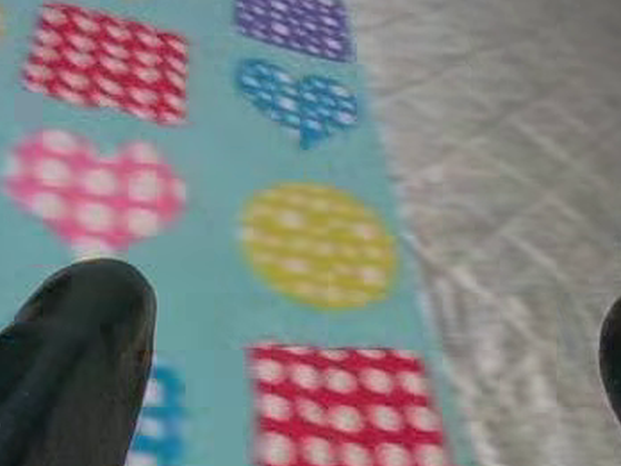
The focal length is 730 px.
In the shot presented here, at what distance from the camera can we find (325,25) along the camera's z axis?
2.717 feet

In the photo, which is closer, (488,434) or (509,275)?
(488,434)

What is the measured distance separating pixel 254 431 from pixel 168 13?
45.1cm

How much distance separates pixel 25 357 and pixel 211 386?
39.1 centimetres

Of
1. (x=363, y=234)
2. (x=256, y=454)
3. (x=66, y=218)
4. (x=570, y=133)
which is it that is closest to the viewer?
(x=256, y=454)

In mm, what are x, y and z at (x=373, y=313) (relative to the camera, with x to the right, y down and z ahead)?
(48, 61, 545)

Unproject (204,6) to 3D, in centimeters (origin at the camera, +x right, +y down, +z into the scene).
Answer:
(-10.8, -23.1, 75.6)

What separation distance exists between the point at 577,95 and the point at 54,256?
2.391ft

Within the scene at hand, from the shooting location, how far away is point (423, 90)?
81.1cm

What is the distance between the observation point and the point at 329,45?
79.9cm

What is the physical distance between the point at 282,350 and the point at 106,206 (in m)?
0.165

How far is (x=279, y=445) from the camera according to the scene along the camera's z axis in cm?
43.9

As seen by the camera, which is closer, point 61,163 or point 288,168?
point 61,163

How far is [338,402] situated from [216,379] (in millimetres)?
82

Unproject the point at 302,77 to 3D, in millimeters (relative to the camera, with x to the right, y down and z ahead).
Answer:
(-7, -155, 736)

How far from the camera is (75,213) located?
51.2 cm

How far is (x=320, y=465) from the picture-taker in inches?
17.28

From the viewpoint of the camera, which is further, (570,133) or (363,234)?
(570,133)

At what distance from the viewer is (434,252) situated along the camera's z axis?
624 millimetres

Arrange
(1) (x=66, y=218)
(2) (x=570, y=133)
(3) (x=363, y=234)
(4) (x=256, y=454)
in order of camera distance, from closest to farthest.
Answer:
1. (4) (x=256, y=454)
2. (1) (x=66, y=218)
3. (3) (x=363, y=234)
4. (2) (x=570, y=133)

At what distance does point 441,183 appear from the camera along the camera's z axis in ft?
2.302

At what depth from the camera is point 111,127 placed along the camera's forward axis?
58.3 cm

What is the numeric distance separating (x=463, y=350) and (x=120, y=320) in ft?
1.625
